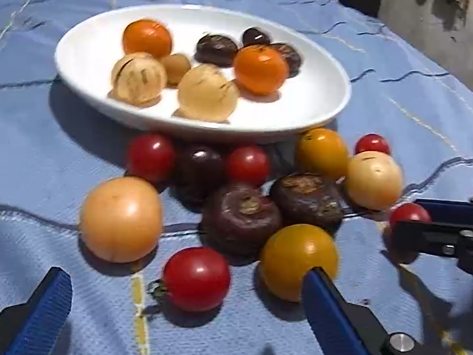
Input: If the camera may only move in a straight line, which of the pale tan round fruit at (x=207, y=97) or the red tomato at (x=195, y=275) is the shorter trip to bump?
Output: the red tomato
Input: Suppose a person claims the pale tan round fruit at (x=207, y=97) is closer to the lens than the red tomato at (x=195, y=275). Is that person wrong or right?
Output: wrong
Input: If this photo were flipped upside down, would the red tomato at (x=195, y=275) appear above the pale tan round fruit at (x=207, y=97)?
Output: yes
Input: If objects were handed over in order from the top of the image to the bottom, which of the red tomato at (x=195, y=275) or the pale tan round fruit at (x=207, y=97) would be handed over first?
Output: the pale tan round fruit
